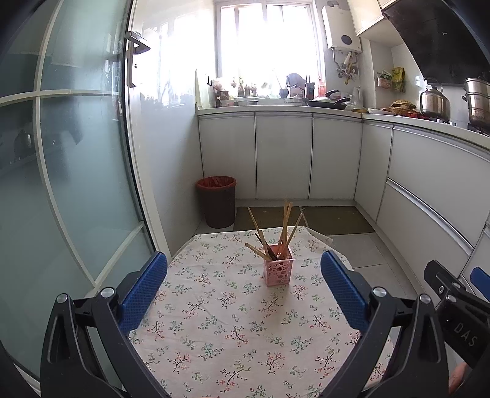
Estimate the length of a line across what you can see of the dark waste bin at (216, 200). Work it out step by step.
Real span ≈ 24.4 cm
Edges: (198, 202), (235, 202)
Span in pixels = 235 − 198 = 37 px
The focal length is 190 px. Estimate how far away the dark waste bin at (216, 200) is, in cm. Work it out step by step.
Depth = focal length × real span / span in pixels = 190 × 24.4 / 37 = 125.3 cm
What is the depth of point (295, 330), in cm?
36.3
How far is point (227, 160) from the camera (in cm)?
135.5
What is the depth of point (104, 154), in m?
0.339
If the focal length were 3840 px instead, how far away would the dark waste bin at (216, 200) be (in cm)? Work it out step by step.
Depth = focal length × real span / span in pixels = 3840 × 24.4 / 37 = 2532.3 cm
